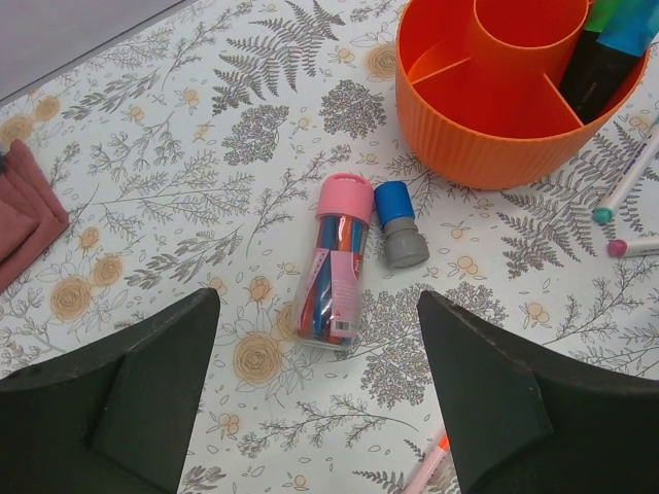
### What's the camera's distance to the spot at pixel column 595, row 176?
approximately 315 mm

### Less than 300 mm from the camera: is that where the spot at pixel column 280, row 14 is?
no

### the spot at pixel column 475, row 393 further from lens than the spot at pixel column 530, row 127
no

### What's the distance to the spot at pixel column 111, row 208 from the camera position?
approximately 375 mm

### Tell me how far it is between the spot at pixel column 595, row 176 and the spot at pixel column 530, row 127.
approximately 89 mm

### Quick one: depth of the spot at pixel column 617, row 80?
approximately 244 mm

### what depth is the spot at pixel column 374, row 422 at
approximately 292 mm

